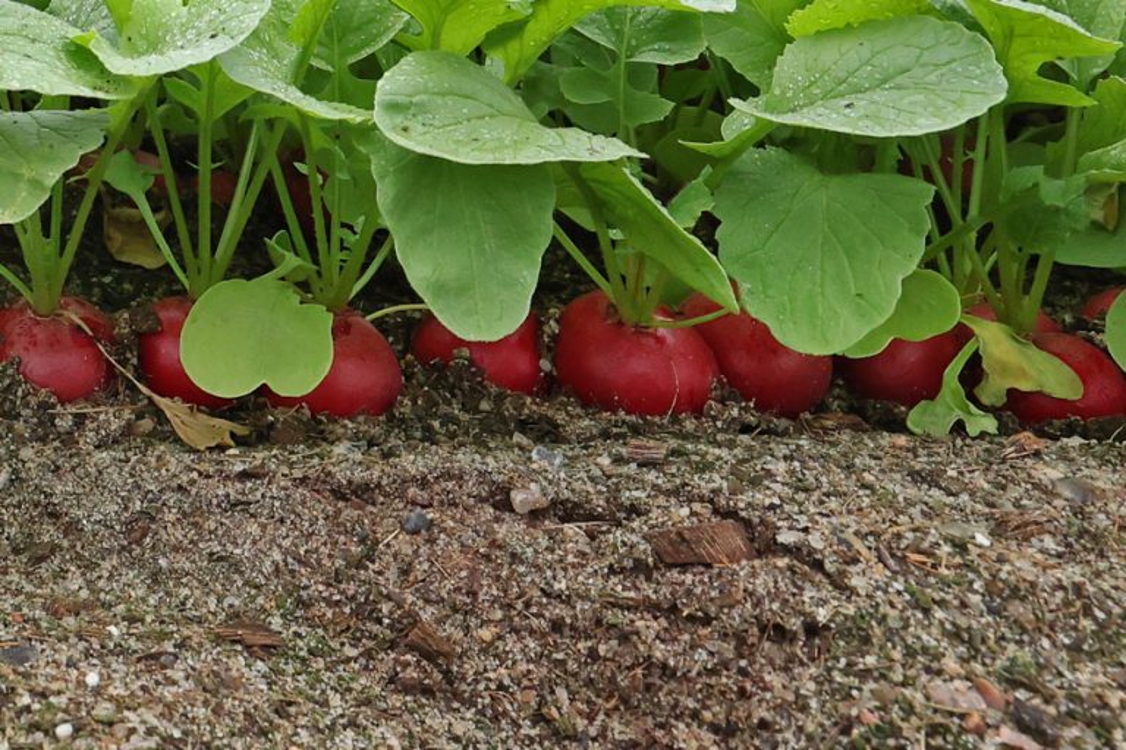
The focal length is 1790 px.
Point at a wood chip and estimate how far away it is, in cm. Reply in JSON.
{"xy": [703, 544], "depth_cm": 30.3}
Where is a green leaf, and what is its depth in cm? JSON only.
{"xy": [884, 78], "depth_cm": 31.5}
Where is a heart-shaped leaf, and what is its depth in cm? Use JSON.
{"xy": [255, 339], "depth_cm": 34.3}
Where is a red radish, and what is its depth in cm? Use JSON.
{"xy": [631, 361], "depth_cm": 36.2}
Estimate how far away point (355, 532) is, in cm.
31.2
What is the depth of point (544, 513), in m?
0.318
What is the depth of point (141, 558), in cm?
31.1
